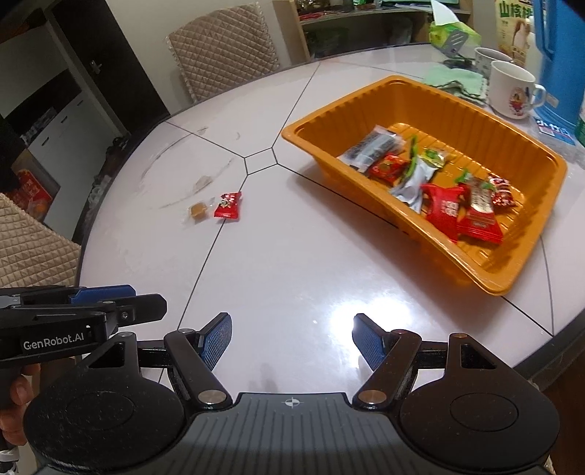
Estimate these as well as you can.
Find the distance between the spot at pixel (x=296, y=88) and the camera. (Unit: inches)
Roughly 19.6in.

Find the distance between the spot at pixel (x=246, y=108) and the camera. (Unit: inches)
Roughly 19.7in.

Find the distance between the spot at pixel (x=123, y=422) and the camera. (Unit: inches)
Roughly 1.6in.

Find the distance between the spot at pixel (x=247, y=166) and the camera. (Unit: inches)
Roughly 15.1in.

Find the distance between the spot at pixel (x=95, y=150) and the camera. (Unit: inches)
Roughly 83.9in.

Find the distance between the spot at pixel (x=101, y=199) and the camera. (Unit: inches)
Roughly 19.3in.

